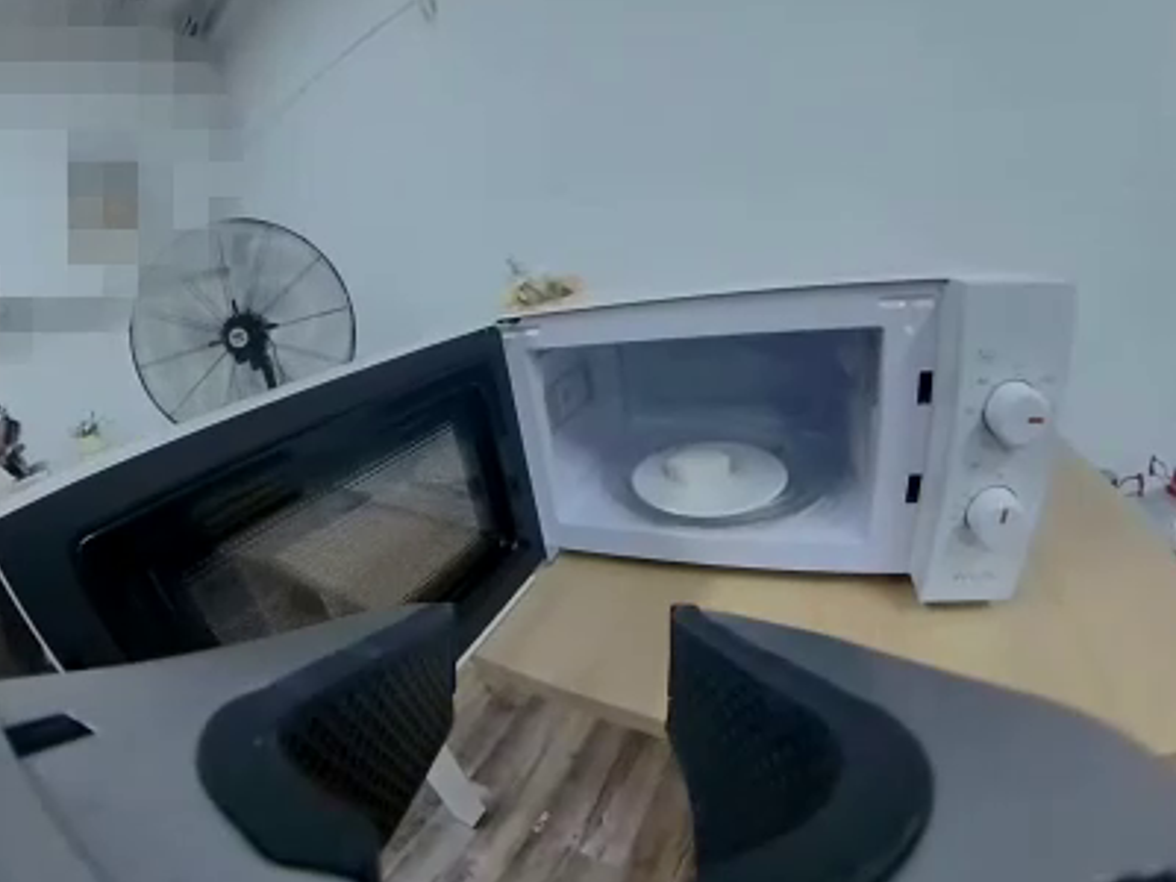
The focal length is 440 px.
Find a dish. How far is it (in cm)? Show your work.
Location: (715, 477)
Endpoints: (630, 482), (786, 482)
Span in pixels = 786 − 630 = 156 px
True span ≈ 15.1 cm
Depth = focal length × true span ÷ span in pixels = 440 × 15.1 ÷ 156 = 42.6 cm
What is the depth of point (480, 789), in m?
0.760
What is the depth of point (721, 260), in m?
1.047
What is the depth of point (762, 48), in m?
0.841
